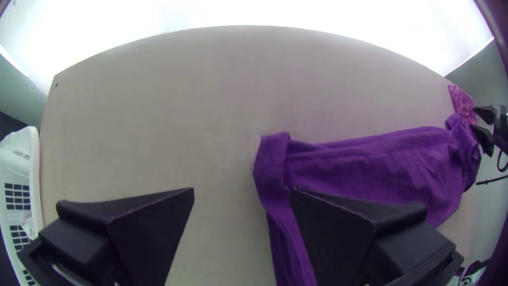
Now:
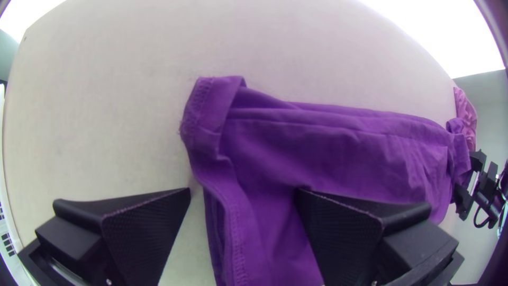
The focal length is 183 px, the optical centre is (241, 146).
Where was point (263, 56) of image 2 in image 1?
[297, 115]
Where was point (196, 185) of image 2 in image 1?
[264, 212]
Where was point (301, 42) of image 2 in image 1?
[319, 98]
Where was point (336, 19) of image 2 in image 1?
[340, 70]
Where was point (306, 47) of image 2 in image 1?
[323, 102]
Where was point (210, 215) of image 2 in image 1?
[278, 231]
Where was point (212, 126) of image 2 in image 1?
[277, 167]
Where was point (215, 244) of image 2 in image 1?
[281, 253]
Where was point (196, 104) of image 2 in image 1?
[264, 155]
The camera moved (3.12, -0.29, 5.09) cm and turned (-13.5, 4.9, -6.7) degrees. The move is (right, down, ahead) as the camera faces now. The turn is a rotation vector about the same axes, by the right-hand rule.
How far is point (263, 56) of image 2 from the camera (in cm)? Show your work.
Same point in image 1: (297, 115)
Lens distortion: too large to triangulate
Depth ≈ 11.6 cm
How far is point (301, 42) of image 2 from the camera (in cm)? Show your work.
Same point in image 1: (319, 98)
Lens distortion: too large to triangulate
Depth ≈ 12.0 cm
